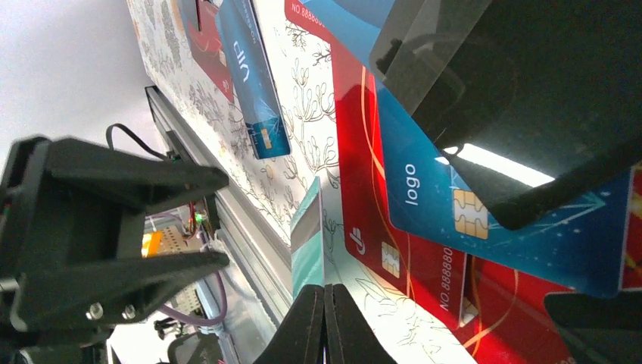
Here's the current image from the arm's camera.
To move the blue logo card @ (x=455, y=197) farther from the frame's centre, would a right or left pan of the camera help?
left
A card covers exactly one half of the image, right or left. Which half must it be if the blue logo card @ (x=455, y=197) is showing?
left
